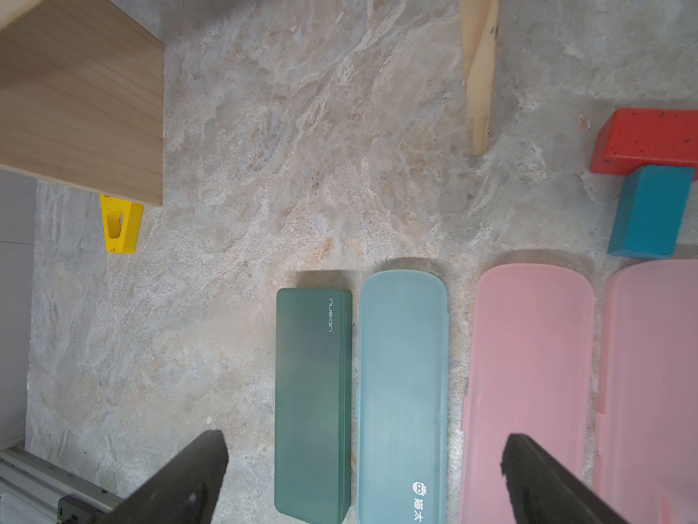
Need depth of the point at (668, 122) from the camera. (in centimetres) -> approximately 16.7 cm
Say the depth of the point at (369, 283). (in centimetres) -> approximately 25.9 cm
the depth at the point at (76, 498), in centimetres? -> approximately 44.6 cm
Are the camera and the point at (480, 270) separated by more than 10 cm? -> yes
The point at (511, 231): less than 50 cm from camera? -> yes
